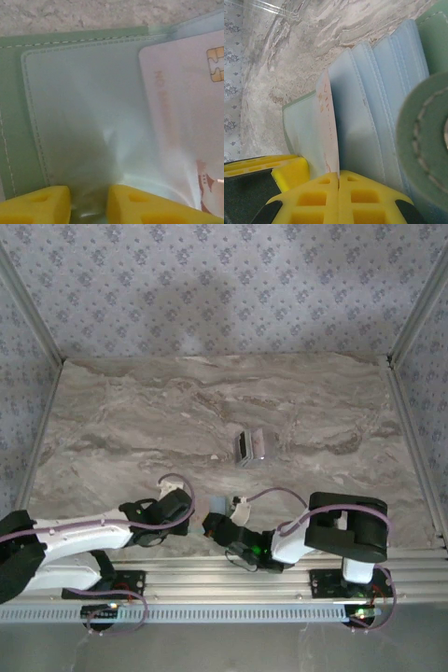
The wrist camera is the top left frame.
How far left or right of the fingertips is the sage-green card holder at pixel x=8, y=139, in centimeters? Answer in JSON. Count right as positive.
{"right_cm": -2.7}
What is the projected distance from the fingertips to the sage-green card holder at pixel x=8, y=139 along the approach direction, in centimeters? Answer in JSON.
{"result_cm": 0.9}
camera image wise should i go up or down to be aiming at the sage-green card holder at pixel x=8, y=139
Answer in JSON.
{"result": "up"}
